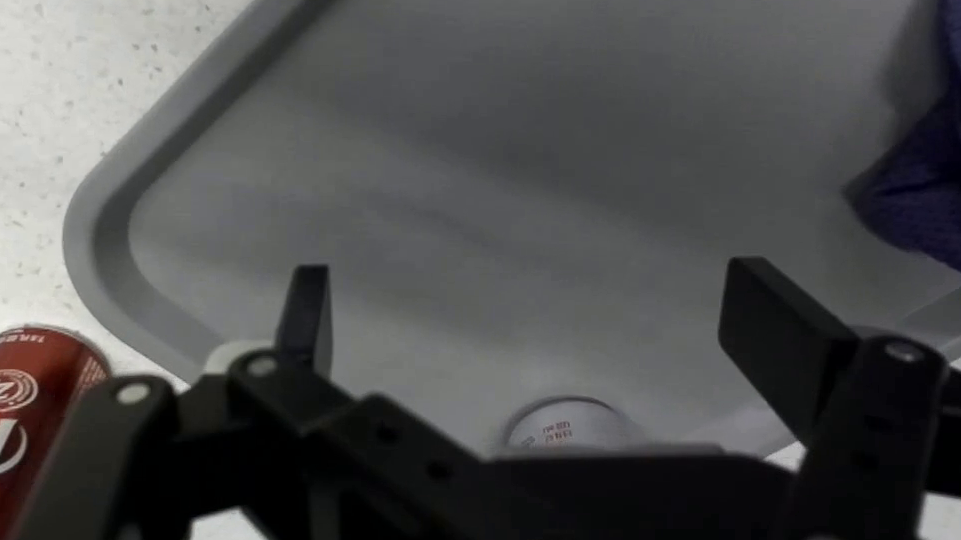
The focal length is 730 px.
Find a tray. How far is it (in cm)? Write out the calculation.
Pixel: (558, 90)
Edges: (108, 155), (883, 155)
Size in pixels = 883 - 108 = 775 px
Actual size ≈ 28.2 cm
Depth = focal length × actual size / size in pixels = 730 × 28.2 / 775 = 26.6 cm
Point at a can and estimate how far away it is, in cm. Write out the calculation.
Pixel: (571, 423)
Edges: (509, 423), (633, 423)
Size in pixels = 633 - 509 = 124 px
Actual size ≈ 5.9 cm
Depth = focal length × actual size / size in pixels = 730 × 5.9 / 124 = 34.7 cm
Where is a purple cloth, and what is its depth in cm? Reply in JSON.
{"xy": [940, 200], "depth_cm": 25.5}
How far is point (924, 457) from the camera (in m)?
0.084
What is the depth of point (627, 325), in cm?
31.5
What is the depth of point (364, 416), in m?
0.093
